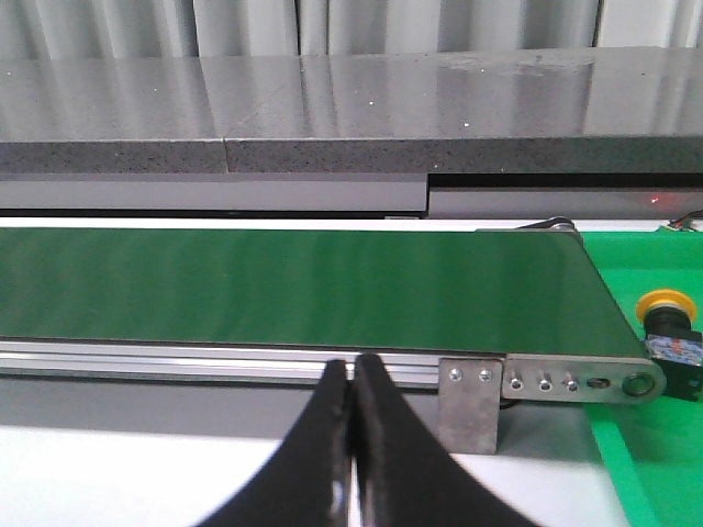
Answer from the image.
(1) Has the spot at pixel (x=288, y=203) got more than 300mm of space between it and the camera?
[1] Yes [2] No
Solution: 1
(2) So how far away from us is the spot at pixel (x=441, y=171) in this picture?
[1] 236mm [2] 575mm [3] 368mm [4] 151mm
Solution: 2
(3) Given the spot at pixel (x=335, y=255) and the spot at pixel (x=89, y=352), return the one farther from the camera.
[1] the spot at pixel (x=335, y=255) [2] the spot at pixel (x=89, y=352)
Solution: 1
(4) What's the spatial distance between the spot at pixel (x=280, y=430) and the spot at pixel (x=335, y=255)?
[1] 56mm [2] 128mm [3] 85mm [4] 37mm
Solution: 2
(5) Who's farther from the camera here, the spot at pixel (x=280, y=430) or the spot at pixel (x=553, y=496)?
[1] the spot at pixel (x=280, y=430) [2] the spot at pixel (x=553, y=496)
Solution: 1
